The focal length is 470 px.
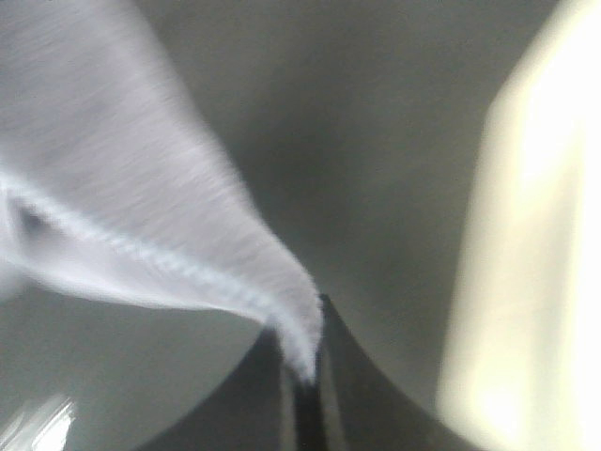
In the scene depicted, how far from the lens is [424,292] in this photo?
16.03 inches

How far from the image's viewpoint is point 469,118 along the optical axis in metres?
0.44

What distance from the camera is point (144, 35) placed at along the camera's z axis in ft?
1.56

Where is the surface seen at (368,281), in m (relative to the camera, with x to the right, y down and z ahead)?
(0.059, 0.063, 0.411)

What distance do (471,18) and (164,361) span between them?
1.408 ft

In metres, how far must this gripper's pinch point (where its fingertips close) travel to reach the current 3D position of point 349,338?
0.03

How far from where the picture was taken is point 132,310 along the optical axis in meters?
0.41

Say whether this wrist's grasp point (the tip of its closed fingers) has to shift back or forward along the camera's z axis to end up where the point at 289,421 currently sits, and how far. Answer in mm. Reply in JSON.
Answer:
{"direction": "back", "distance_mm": 53}

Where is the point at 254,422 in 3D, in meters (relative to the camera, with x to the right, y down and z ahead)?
(-0.006, 0.030, 0.066)

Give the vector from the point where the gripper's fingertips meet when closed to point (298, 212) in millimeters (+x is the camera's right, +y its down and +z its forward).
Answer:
(-3, -28, 307)

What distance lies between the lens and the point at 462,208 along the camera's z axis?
42.3 cm

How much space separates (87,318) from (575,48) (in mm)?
516

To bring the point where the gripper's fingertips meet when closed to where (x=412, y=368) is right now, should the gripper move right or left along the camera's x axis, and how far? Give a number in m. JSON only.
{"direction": "right", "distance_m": 0.093}

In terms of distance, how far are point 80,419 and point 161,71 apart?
0.32 metres

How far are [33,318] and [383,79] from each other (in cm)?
38.5

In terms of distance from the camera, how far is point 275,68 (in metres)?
0.46

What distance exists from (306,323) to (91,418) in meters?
0.37

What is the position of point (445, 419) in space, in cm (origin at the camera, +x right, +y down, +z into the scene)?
(11.7, 16.9, 38.2)

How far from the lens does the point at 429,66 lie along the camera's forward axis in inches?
17.93

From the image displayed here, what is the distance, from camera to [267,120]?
0.45 m

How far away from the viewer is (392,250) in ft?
1.37
